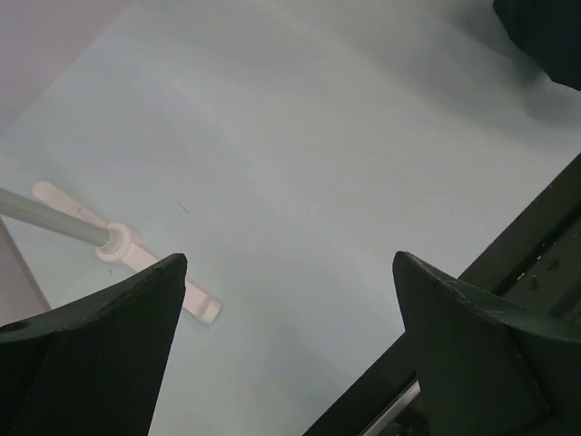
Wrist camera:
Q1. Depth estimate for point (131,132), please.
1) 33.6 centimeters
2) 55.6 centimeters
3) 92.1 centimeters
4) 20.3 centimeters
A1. 2)

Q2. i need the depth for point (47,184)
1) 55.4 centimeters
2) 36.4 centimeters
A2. 1)

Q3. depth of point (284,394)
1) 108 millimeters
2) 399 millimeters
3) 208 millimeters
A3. 2)

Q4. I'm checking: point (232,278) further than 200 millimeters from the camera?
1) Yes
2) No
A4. 1)

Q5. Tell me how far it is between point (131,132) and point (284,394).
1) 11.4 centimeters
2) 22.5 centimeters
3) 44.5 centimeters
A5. 3)

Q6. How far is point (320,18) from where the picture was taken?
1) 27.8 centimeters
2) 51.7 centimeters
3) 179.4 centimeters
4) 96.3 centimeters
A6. 2)

